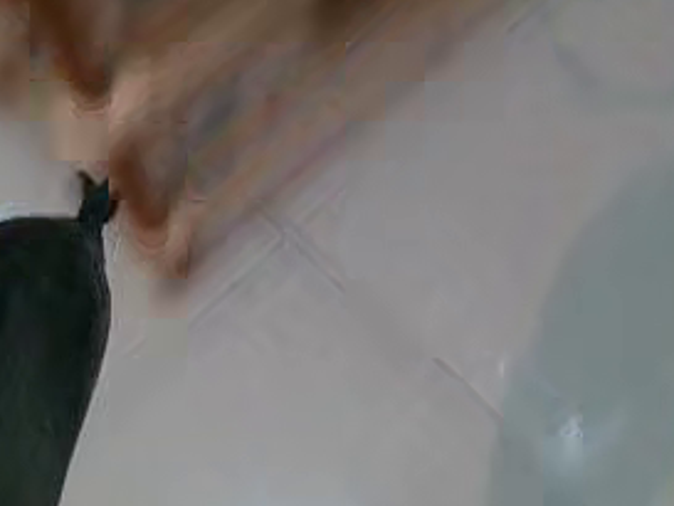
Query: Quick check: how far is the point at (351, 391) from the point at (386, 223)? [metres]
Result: Roughly 0.138 metres.
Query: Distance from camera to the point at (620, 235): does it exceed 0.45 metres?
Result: Yes.
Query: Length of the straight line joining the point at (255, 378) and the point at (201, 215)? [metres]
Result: Roughly 0.142 metres.
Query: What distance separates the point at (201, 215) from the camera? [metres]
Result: Roughly 0.823 metres.
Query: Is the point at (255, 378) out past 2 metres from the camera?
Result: No.
